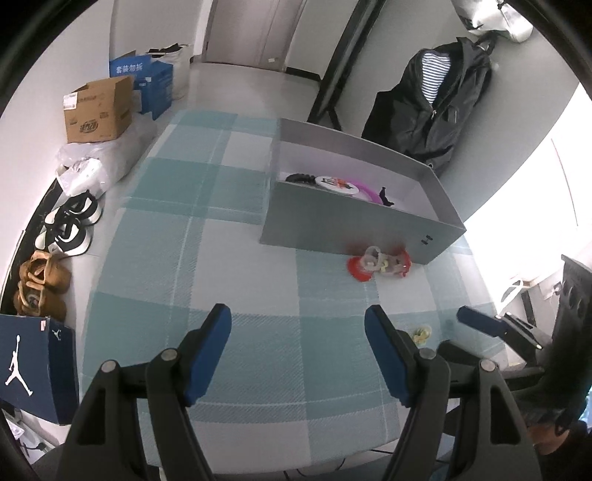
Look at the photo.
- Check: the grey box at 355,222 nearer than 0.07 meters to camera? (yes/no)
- No
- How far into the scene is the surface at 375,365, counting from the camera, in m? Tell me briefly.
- The surface at 375,365 is at a depth of 0.146 meters.
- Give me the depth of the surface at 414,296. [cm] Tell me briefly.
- The camera is separated from the surface at 414,296 by 19.1 centimeters.
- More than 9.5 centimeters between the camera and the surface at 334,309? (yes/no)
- Yes
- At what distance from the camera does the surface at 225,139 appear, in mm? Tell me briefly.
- The surface at 225,139 sits 235 millimeters from the camera.
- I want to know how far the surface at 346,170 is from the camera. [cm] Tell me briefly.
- The camera sees the surface at 346,170 at a depth of 22.8 centimeters.
